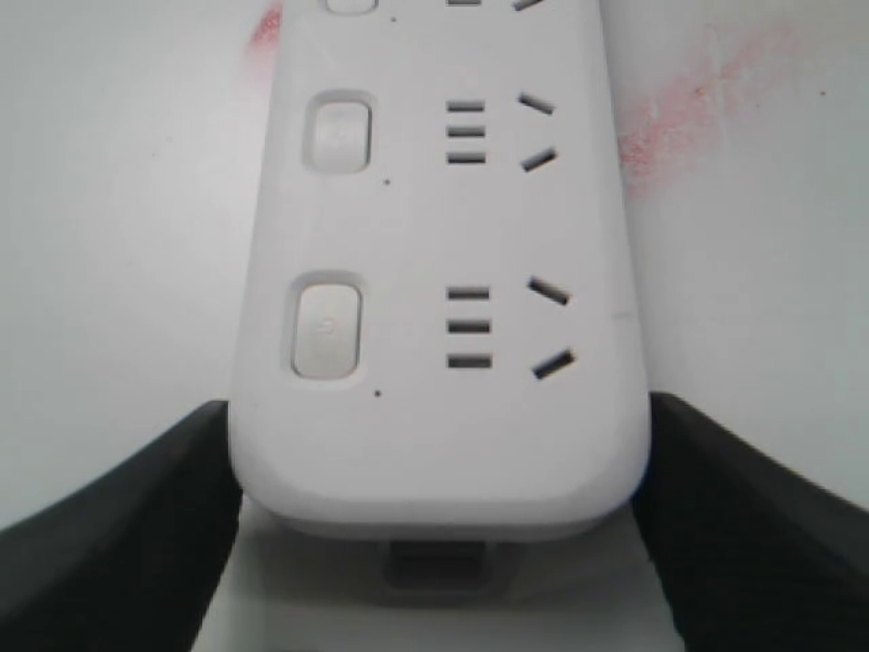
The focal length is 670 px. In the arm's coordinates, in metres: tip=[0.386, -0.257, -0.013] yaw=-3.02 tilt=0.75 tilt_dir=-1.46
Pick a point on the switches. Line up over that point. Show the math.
Switches: pixel (327, 326)
Spot straight below the gripper: (439, 483)
Gap right in the image ≈ -0.019 m
Gap up in the image ≈ 0.020 m
Image right, in the arm's axes = (cos(yaw), sin(yaw)) = (cos(-3.02), sin(-3.02)) = (-0.993, -0.121)
Image up, in the arm's axes = (-sin(yaw), cos(yaw)) = (0.121, -0.993)
Move = gap right × image right + gap up × image up = -0.019 × (-0.993, -0.121) + 0.020 × (0.121, -0.993) = (0.021, -0.018) m
Target = tip + move = (0.386, -0.257) + (0.021, -0.018) = (0.407, -0.275) m
Length of the move = √(0.021² + (-0.018)²) = 0.028 m
Lined up to begin with (within 0.02 m)? 0.028 ≥ 0.02, so no
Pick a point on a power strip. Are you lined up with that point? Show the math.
Power strip: pixel (435, 272)
Spot straight below the gripper: (439, 483)
Gap right in the image ≈ -0.001 m
Gap up in the image ≈ 0.030 m
Image right, in the arm's axes = (cos(yaw), sin(yaw)) = (cos(-3.02), sin(-3.02)) = (-0.993, -0.121)
Image up, in the arm's axes = (-sin(yaw), cos(yaw)) = (0.121, -0.993)
Move = gap right × image right + gap up × image up = -0.001 × (-0.993, -0.121) + 0.030 × (0.121, -0.993) = (0.005, -0.030) m
Target = tip + move = (0.386, -0.257) + (0.005, -0.030) = (0.391, -0.287) m
Length of the move = √(0.005² + (-0.030)²) = 0.030 m
Lined up (within 0.02 m)? 0.030 ≥ 0.02, so no
